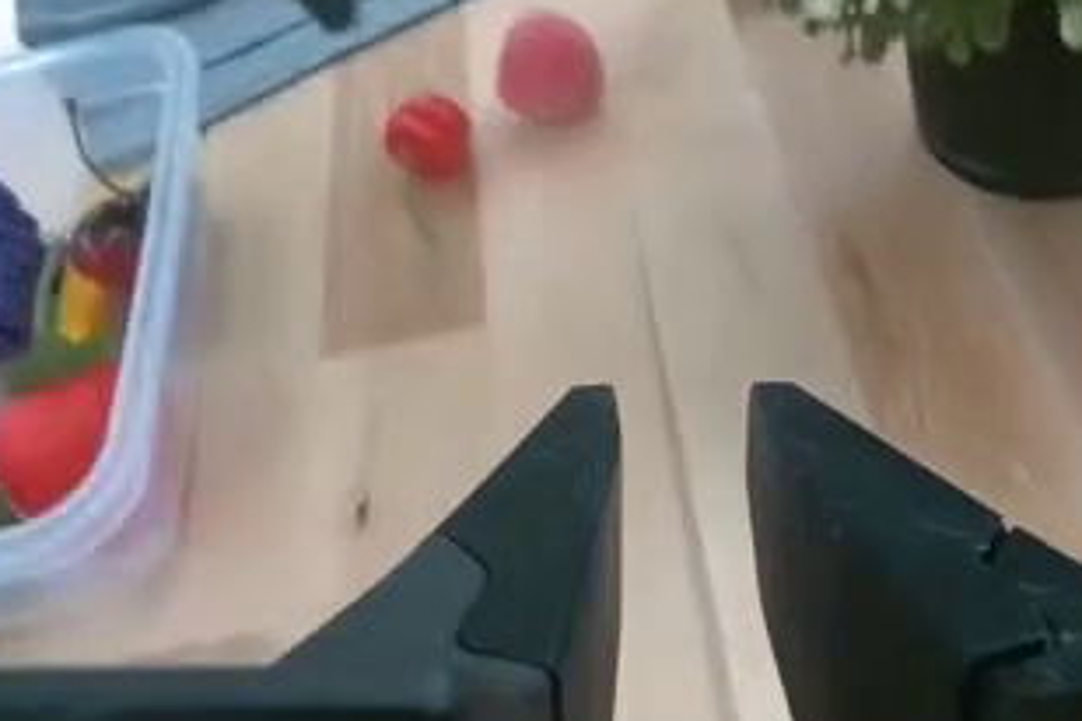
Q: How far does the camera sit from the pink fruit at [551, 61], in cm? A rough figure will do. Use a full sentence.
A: From where the picture was taken, the pink fruit at [551, 61] is about 34 centimeters away.
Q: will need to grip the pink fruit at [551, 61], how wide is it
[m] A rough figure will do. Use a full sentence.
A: The breadth of the pink fruit at [551, 61] is about 0.03 meters.
